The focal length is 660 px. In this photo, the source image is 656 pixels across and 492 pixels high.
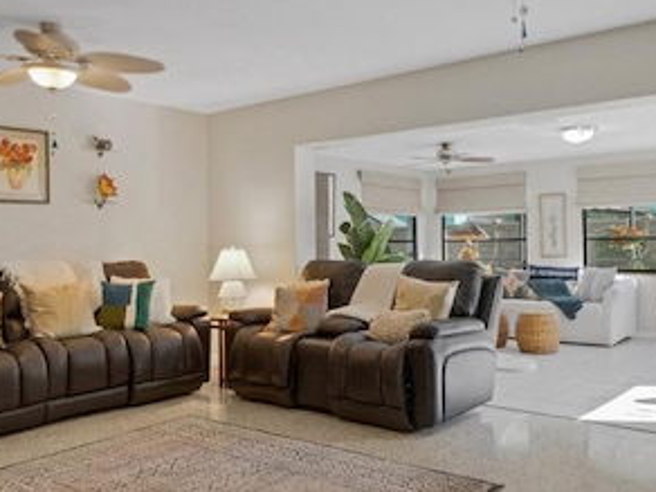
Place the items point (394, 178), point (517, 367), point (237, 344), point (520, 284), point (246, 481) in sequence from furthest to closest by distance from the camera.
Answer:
point (394, 178) → point (520, 284) → point (517, 367) → point (237, 344) → point (246, 481)

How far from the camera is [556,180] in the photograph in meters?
8.50

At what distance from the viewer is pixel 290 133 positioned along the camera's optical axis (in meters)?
5.92

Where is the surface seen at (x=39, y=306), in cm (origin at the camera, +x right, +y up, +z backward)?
(-193, -41, -462)

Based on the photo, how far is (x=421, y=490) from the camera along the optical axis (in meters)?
2.99

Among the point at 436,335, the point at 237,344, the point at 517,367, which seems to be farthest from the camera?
the point at 517,367

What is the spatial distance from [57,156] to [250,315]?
209 centimetres

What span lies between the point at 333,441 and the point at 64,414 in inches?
69.9

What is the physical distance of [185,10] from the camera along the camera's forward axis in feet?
12.4

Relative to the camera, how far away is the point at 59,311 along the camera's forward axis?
4638mm

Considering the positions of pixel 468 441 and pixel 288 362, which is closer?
pixel 468 441

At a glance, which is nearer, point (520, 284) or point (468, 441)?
point (468, 441)

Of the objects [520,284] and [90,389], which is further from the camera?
[520,284]

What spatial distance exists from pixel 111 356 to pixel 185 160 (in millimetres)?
2439

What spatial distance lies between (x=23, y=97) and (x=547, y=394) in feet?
15.1

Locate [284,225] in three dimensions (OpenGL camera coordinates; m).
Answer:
(-0.38, 0.19, -6.01)

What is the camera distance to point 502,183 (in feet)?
29.8

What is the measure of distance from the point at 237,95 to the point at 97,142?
1.23m

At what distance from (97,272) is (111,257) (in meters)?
0.65

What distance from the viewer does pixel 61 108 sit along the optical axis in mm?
5523

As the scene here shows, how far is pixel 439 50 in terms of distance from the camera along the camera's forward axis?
4.51m

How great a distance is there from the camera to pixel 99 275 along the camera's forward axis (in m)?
5.20

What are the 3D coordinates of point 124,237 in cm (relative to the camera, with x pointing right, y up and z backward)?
(-176, 8, -593)
